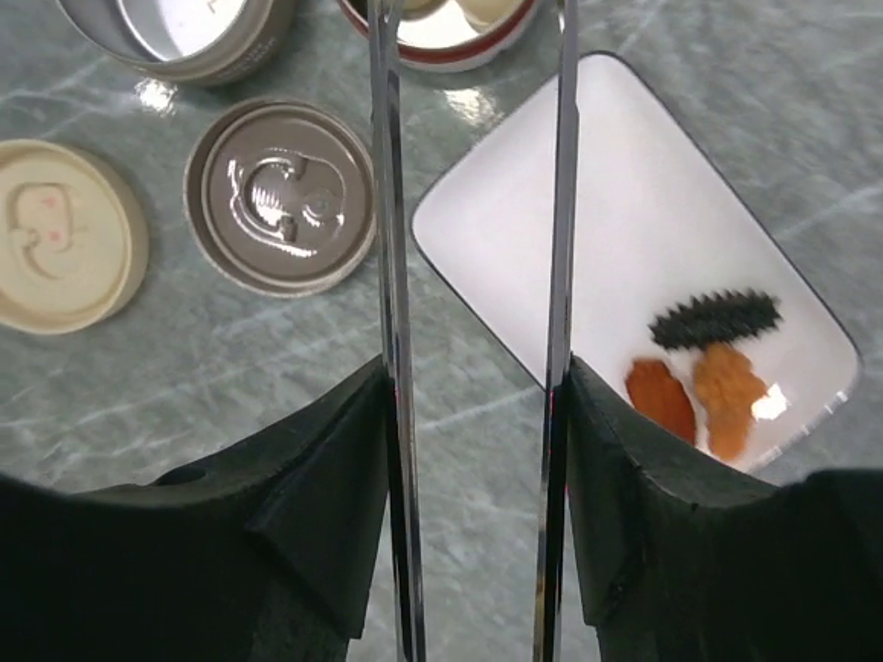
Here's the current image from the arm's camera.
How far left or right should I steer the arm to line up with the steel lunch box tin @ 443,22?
Left by 2.9 centimeters.
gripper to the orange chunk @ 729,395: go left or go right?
Right.
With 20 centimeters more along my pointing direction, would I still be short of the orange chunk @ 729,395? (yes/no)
No.
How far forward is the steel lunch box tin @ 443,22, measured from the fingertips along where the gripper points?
About 25.1 centimeters.
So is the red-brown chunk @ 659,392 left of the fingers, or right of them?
Right.
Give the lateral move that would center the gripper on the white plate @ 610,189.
Right by 6.9 centimeters.
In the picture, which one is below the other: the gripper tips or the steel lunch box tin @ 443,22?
The gripper tips.
